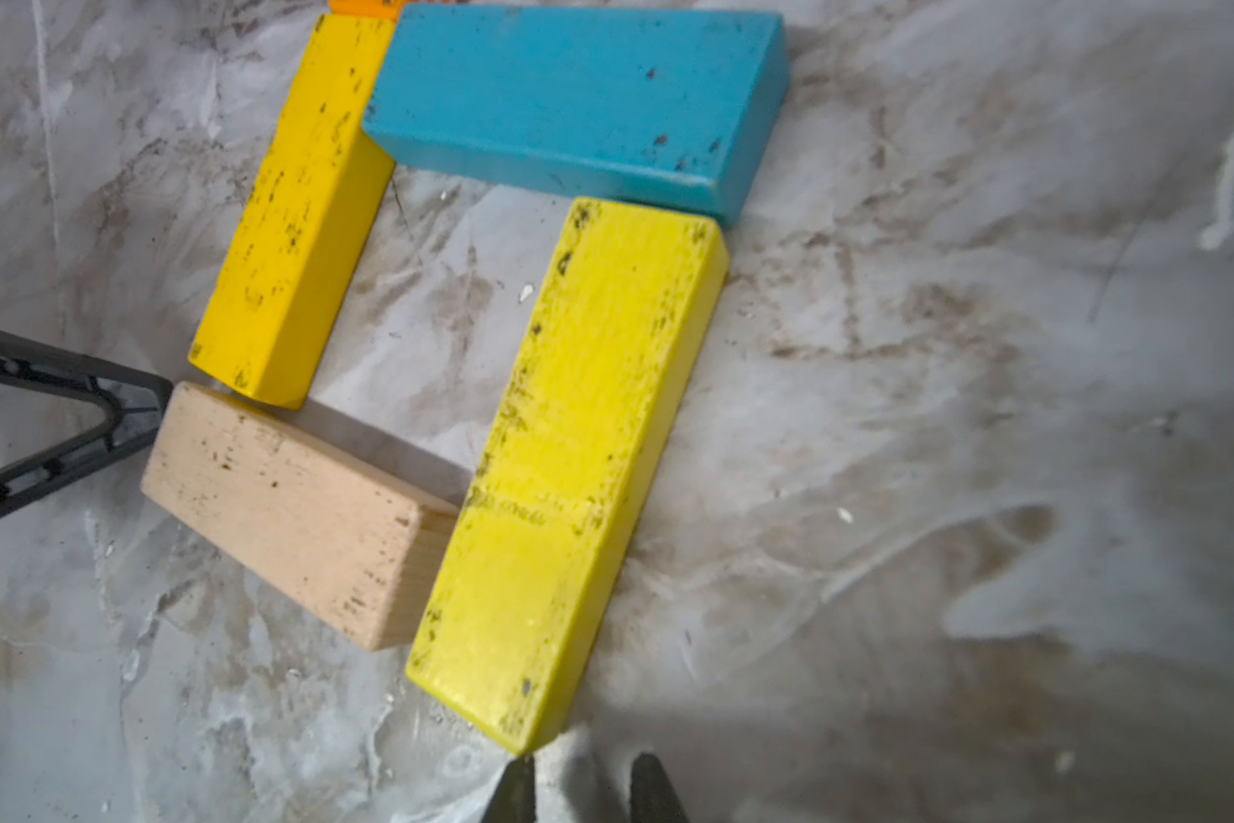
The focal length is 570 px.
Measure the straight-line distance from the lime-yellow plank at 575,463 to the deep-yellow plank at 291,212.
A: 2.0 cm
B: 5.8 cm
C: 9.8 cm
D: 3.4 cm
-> C: 9.8 cm
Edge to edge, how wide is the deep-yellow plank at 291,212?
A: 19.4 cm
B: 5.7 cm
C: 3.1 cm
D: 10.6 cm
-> C: 3.1 cm
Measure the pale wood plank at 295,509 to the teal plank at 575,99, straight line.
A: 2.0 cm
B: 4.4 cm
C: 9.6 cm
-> C: 9.6 cm
